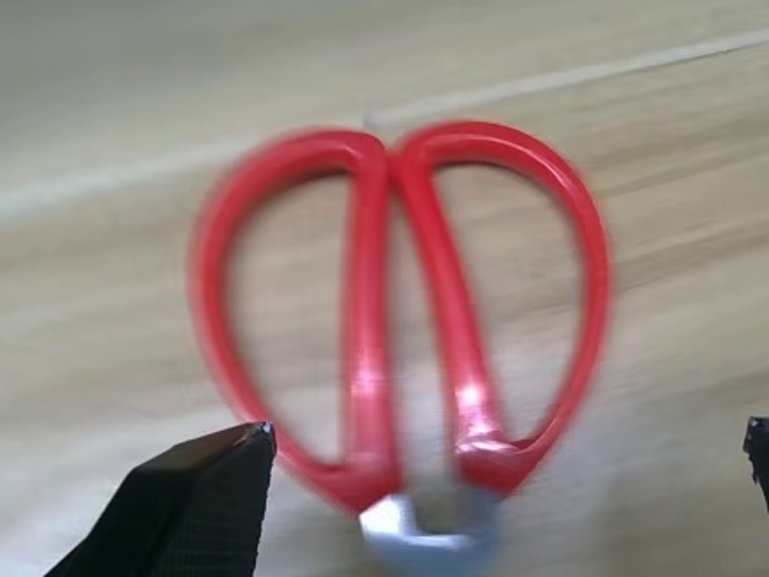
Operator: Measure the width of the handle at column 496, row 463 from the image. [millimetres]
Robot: Around 40 millimetres across.
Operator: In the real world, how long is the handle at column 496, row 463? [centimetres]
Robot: About 7.6 centimetres, I think.
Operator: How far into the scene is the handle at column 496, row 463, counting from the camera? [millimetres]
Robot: Looks like 145 millimetres.
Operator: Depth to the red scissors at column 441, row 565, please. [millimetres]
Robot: About 144 millimetres.
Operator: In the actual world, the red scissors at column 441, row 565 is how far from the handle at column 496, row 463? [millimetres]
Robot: Around 24 millimetres.
